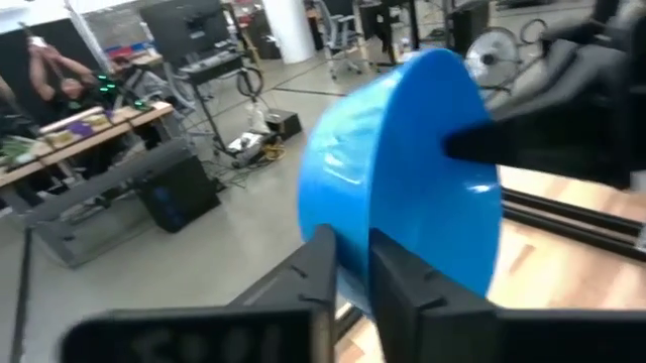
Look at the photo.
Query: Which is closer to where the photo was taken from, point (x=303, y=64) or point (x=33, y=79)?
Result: Point (x=33, y=79).
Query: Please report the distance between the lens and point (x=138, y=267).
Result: About 2.45 meters.
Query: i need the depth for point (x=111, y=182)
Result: About 2.66 meters.
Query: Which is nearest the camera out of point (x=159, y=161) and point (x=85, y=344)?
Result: Point (x=85, y=344).
